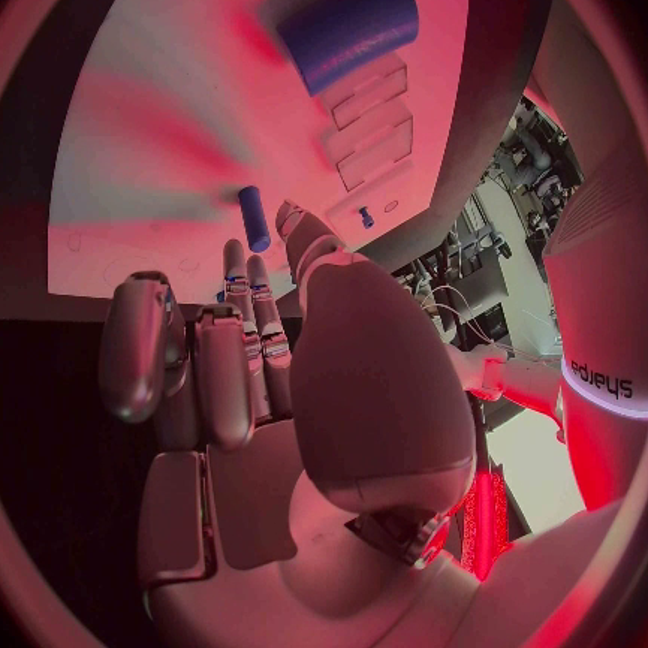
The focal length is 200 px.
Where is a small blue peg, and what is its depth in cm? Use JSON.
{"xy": [255, 217], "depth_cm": 13.0}
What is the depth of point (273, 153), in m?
0.129
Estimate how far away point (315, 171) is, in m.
0.161
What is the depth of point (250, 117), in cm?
9.9
